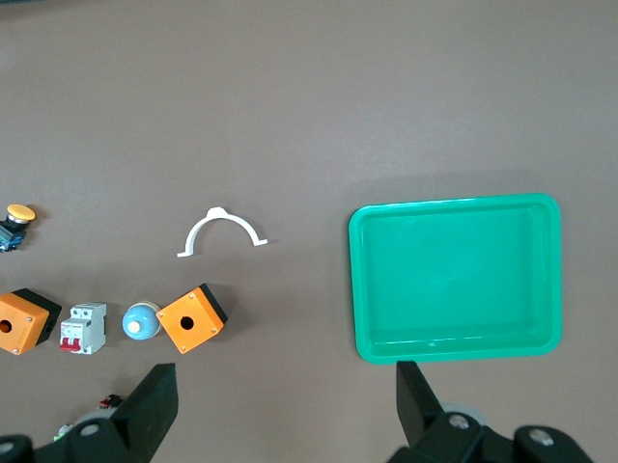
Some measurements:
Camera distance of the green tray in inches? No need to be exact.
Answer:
The camera is 25 in from the green tray.
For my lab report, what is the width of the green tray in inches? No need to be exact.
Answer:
Probably around 13 in.
